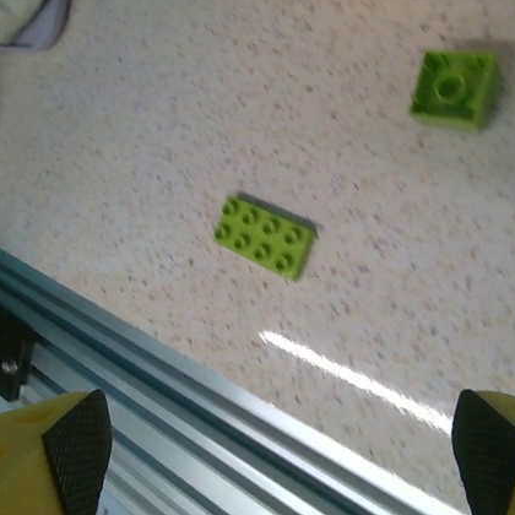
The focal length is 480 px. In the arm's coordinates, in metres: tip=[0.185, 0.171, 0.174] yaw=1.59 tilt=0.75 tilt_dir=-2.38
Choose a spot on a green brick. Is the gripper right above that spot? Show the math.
Green brick: pixel (265, 236)
Where the gripper would land: (462, 325)
Offset right in the image ≈ -0.107 m
Offset up in the image ≈ 0.048 m
Image right, in the arm's axes = (cos(yaw), sin(yaw)) = (cos(1.59), sin(1.59)) = (-0.019, 1.000)
Image up, in the arm's axes = (-sin(yaw), cos(yaw)) = (-1.000, -0.019)
Move = offset right · image right + offset up · image up = -0.107 · (-0.019, 1.000) + 0.048 · (-1.000, -0.019) = (-0.046, -0.108) m
New position = tip + move = (0.185, 0.171) + (-0.046, -0.108) = (0.139, 0.063) m
Distance to move = √((-0.046)² + (-0.108)²) = 0.117 m
Lined up (within 0.02 m)? 0.117 ≥ 0.02, so no
